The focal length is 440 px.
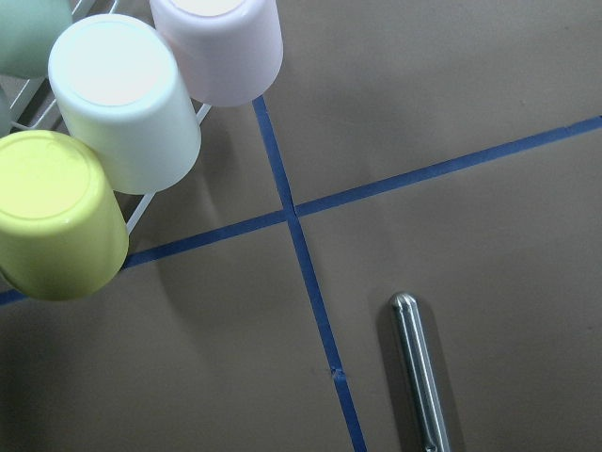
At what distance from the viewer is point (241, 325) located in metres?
0.352

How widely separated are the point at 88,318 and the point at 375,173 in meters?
0.259

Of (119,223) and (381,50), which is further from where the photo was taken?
(381,50)

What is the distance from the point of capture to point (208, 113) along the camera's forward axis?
13.87 inches

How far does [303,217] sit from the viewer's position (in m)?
0.352

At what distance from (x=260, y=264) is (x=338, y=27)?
20.1 cm

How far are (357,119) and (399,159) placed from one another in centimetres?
4.7

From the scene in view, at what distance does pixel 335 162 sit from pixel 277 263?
0.094 meters

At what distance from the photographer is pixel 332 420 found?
1.152 feet

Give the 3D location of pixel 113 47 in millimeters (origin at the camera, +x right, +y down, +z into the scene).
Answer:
(-87, -84, 203)

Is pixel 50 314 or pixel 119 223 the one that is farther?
pixel 50 314

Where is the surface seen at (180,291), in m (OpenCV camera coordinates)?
(-0.097, 0.051, 0.352)

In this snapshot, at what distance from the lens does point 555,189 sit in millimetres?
352

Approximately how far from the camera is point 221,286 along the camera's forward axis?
0.352 meters

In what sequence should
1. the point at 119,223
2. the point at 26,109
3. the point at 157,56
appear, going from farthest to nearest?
1. the point at 26,109
2. the point at 119,223
3. the point at 157,56

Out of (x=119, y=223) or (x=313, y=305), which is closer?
(x=119, y=223)

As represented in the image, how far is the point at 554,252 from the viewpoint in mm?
352

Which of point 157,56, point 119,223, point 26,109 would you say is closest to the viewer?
point 157,56

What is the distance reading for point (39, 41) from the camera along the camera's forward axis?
0.848 feet

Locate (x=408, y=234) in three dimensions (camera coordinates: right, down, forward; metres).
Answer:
(0.086, 0.005, 0.352)

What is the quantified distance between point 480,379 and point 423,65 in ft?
0.843

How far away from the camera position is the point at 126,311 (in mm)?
352

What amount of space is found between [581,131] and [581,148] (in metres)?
0.014
